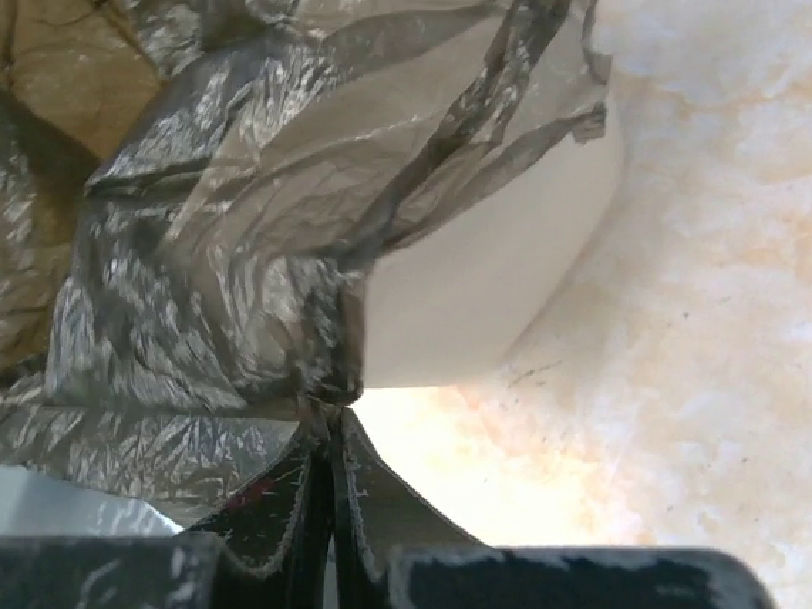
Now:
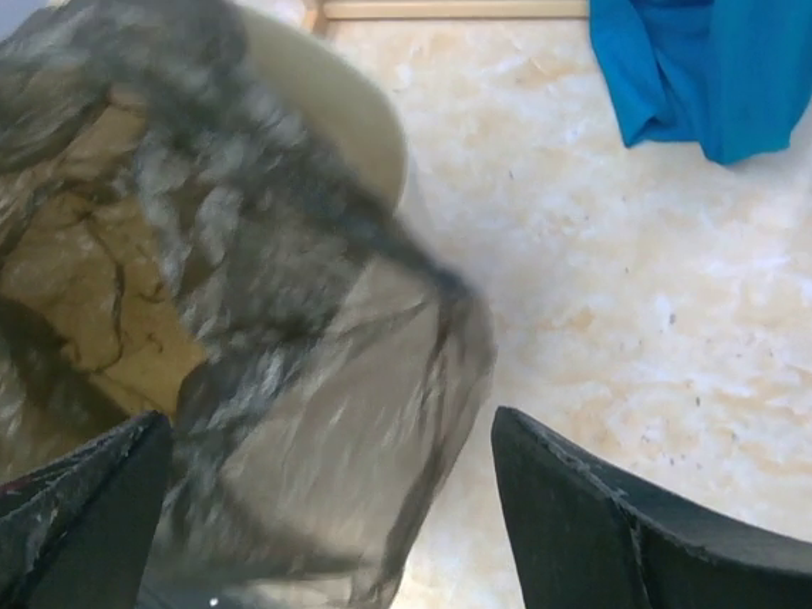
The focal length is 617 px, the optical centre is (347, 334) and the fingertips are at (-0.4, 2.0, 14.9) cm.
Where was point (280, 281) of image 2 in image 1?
out of view
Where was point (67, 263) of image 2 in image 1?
[90, 67]
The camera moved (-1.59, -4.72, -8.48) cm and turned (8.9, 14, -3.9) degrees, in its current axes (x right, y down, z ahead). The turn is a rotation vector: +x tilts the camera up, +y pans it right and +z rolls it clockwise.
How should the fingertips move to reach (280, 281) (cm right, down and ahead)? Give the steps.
Match in image 1: out of view, so can't triangulate
Depth ≈ 18.5 cm
Right of the camera = (x − centre x) × depth / focal length = (280 − 347) × 18.5 / 617 = -2.0 cm
Down from the camera = (y − centre y) × depth / focal length = (281 − 334) × 18.5 / 617 = -1.6 cm
From the fingertips = (right, down, depth) − fingertips = (-2.0, -1.6, 18.5) − (-0.4, 2.0, 14.9) = (-1.6, -3.6, 3.6) cm
Between the fingers? no
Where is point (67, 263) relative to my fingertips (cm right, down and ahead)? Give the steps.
Match in image 1: (90, 67)
Lens distortion: small
Without the rotation = (90, 67) rotated by (-8.9, -14, 3.9) degrees = (-70, 123)
Disparity in y = 123 − 263 = -140 px
Pixels from centre = 123 − 334 = -211 px
Depth = (focal length × move down − pixels from centre × move ahead) / disparity = (617 × (-4.72) − (-211) × (-8.48)) / (-140) = (-2912.24 − 1789.28) / (-140) = -4701.52 / (-140) = 33.6 cm
Right of the camera ≈ -15.4 cm
Down from the camera ≈ -3.9 cm
From the fingertips = (right, down, depth) − fingertips = (-15.4, -3.9, 33.6) − (-0.4, 2.0, 14.9) = (-15.0, -5.9, 18.7) cm
Between the fingers? no
